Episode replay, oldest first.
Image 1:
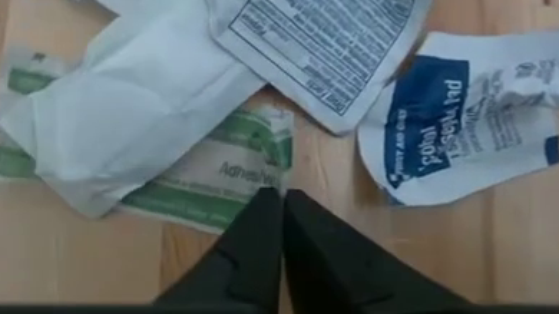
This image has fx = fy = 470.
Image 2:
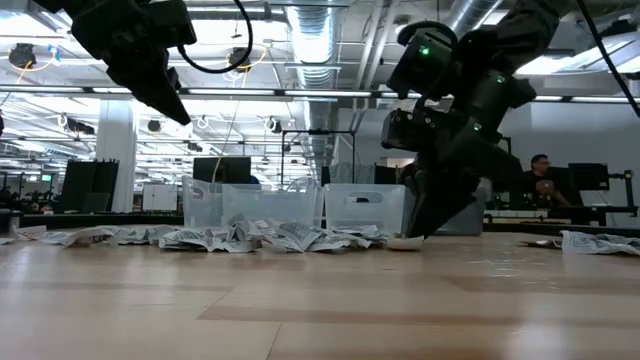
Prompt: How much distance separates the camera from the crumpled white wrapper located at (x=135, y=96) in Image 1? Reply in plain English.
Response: From the lens, the crumpled white wrapper located at (x=135, y=96) in Image 1 is about 3.6 in away.

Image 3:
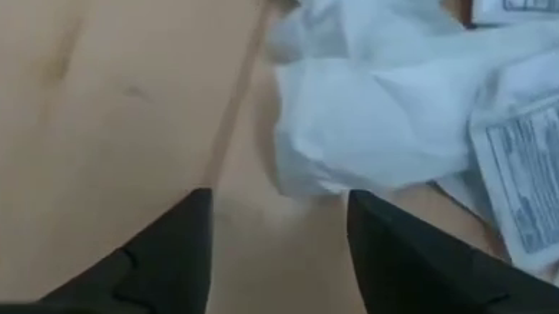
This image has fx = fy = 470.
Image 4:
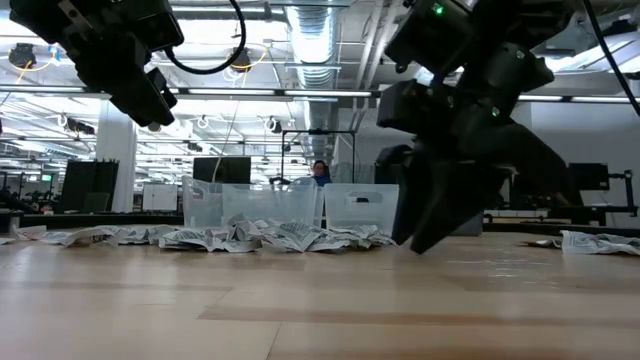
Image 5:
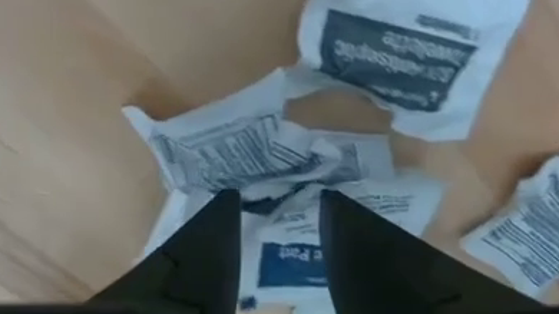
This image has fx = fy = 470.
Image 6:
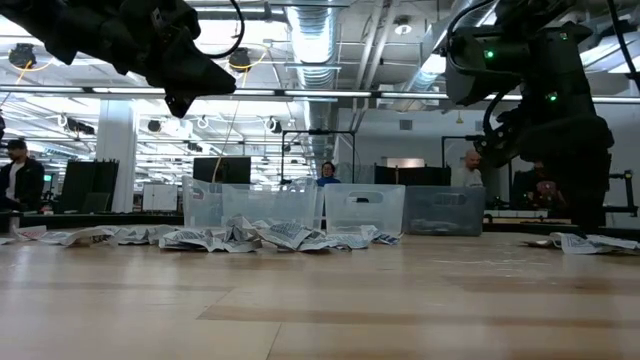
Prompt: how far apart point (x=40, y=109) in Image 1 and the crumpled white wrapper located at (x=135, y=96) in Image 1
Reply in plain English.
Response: The 3D distance between point (x=40, y=109) in Image 1 and the crumpled white wrapper located at (x=135, y=96) in Image 1 comes to 0.8 in.

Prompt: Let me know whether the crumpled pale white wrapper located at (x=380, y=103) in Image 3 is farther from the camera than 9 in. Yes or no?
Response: no

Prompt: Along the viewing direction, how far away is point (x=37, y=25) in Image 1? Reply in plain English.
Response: In camera coordinates, point (x=37, y=25) in Image 1 has a depth of 3.8 in.

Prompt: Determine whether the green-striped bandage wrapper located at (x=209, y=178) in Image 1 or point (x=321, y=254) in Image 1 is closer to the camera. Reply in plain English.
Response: Between the green-striped bandage wrapper located at (x=209, y=178) in Image 1 and point (x=321, y=254) in Image 1, the lens is nearest to point (x=321, y=254) in Image 1.

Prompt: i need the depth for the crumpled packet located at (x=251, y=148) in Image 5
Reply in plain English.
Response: Measured from the camera, the crumpled packet located at (x=251, y=148) in Image 5 is 4.1 in away.

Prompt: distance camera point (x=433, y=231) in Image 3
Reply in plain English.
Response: Point (x=433, y=231) in Image 3 appears at a camera distance of 3.4 in.

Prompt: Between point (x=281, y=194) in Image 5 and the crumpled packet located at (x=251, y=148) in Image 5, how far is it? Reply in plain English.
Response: The Euclidean distance from the crumpled packet located at (x=251, y=148) in Image 5 to point (x=281, y=194) in Image 5 measures 0.6 in.

